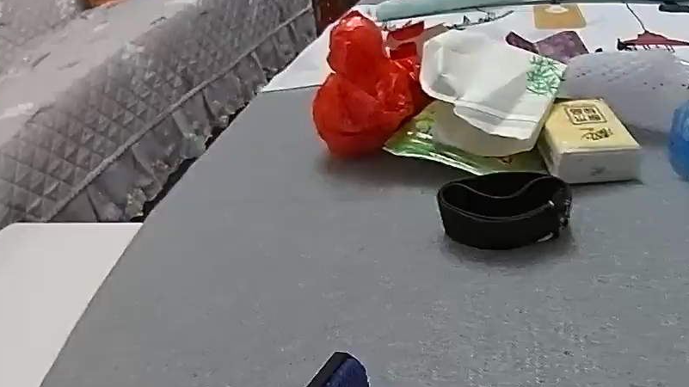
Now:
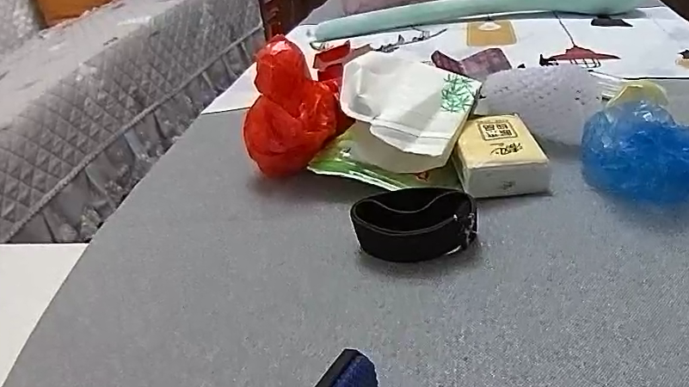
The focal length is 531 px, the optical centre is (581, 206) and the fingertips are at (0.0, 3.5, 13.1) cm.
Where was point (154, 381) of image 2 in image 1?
[220, 374]
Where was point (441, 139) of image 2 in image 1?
[528, 122]
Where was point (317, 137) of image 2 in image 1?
[395, 117]
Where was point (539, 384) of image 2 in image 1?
[646, 380]
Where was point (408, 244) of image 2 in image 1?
[501, 230]
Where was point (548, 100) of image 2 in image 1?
[631, 85]
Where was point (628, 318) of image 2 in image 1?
out of view
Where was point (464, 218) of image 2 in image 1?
[559, 204]
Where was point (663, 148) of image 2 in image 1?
out of view
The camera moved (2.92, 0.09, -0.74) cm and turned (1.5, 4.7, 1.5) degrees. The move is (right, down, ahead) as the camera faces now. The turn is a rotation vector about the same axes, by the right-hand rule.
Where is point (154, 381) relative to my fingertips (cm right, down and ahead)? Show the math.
In image 1: (220, 374)
Lens distortion: too large to triangulate
Estimated depth ≈ 18.5 cm
Right of the camera ≈ -20.8 cm
Down from the camera ≈ 8.5 cm
Offset = (right, down, depth) − fingertips = (-20.8, 8.5, 18.5) − (0.0, 3.5, 13.1) = (-20.8, 5.0, 5.4) cm
Between the fingers? no
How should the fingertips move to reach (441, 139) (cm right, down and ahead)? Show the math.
In image 1: (528, 122)
Lens distortion: too large to triangulate
Estimated depth ≈ 32.5 cm
Right of the camera ≈ -8.8 cm
Down from the camera ≈ -4.2 cm
Offset = (right, down, depth) − fingertips = (-8.8, -4.2, 32.5) − (0.0, 3.5, 13.1) = (-8.8, -7.7, 19.4) cm
Between the fingers? no
